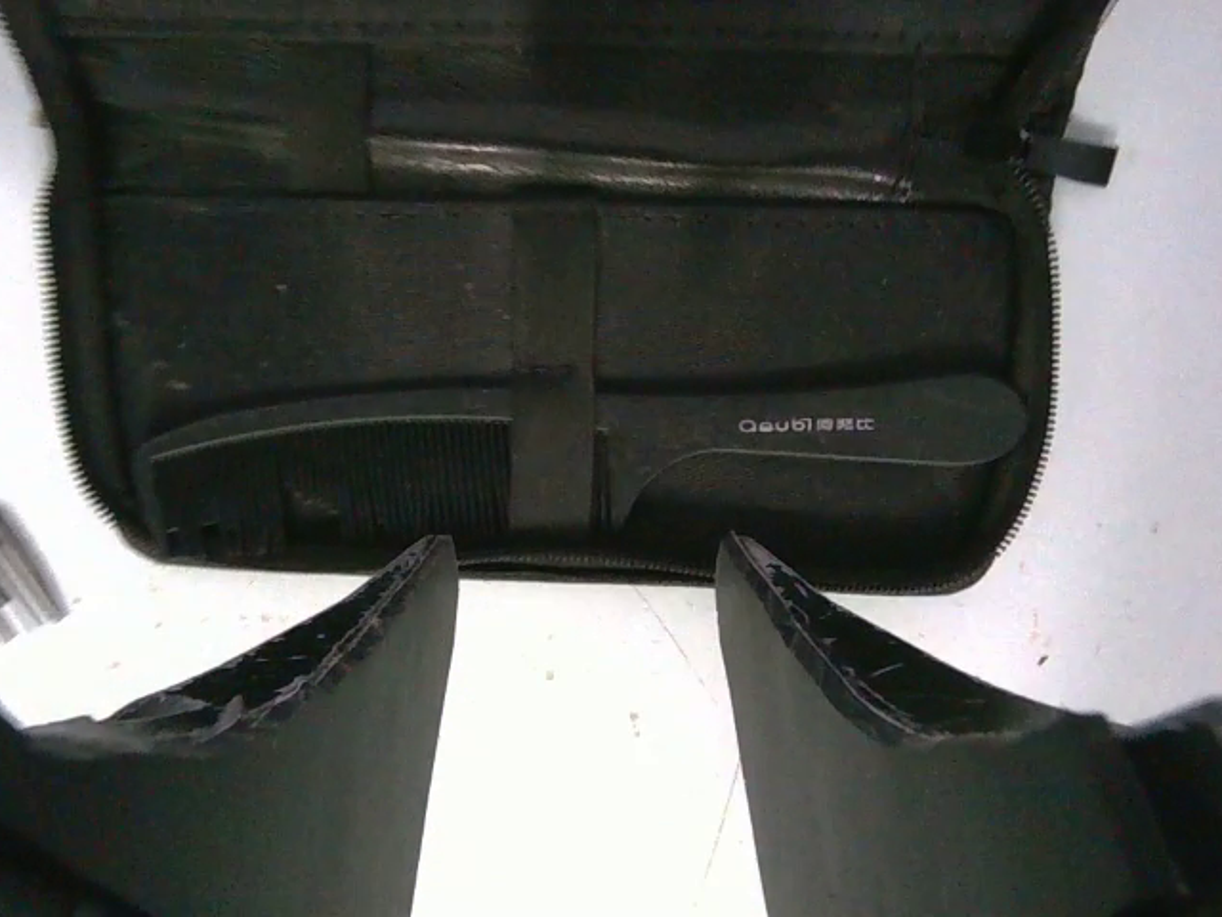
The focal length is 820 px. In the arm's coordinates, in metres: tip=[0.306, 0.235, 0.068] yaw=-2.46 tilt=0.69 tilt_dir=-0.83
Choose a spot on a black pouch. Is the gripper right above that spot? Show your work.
Black pouch: at (556, 281)
Spot straight below the gripper: (595, 503)
Gap right in the picture ≈ -0.009 m
Gap up in the picture ≈ 0.050 m
Picture right, in the arm's axes = (cos(yaw), sin(yaw)) = (cos(-2.46), sin(-2.46)) = (-0.777, -0.630)
Picture up, in the arm's axes = (-sin(yaw), cos(yaw)) = (0.630, -0.777)
Move = gap right × picture right + gap up × picture up = -0.009 × (-0.777, -0.630) + 0.050 × (0.630, -0.777) = (0.038, -0.033) m
Goal = tip + move = (0.306, 0.235) + (0.038, -0.033) = (0.344, 0.202) m
Distance to move = √(0.038² + (-0.033)²) = 0.050 m
Lined up (within 0.02 m)? 0.050 ≥ 0.02, so no
